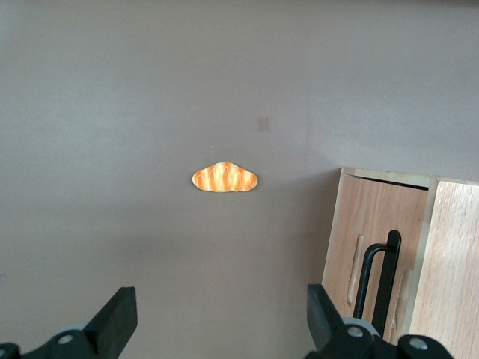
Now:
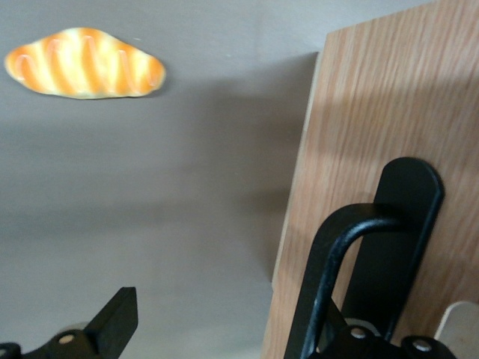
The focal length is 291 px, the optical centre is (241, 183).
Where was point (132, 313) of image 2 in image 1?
on the gripper
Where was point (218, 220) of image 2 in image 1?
[282, 262]
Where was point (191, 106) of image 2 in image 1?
[269, 196]
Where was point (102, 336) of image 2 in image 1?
on the gripper
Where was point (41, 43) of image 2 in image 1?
[207, 169]
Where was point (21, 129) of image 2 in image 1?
[190, 205]
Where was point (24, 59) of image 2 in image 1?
[199, 176]
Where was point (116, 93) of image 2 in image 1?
[234, 190]
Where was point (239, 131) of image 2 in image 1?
[296, 210]
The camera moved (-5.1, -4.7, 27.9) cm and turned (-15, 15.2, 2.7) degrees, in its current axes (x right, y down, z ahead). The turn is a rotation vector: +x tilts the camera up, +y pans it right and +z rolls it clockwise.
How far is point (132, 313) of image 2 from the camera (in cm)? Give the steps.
Same point in image 1: it moves with the camera, so can't triangulate
Depth by eye ~ 14.0 cm
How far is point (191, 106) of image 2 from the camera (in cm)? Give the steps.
Same point in image 1: (269, 196)
Lens distortion: small
Without the rotation = (269, 196) rotated by (15, -15.2, -2.7) degrees = (189, 119)
Shift in y = 119 - 106 = 13 px
Pixels from centre = 119 - 183 = -64 px
Depth = (focal length * move down - pixels from centre * move ahead) / shift = (291 * (-4.7) - (-64) * 27.9) / 13 = (-1367.7 - (-1785.6)) / 13 = 417.9 / 13 = 32.1 cm
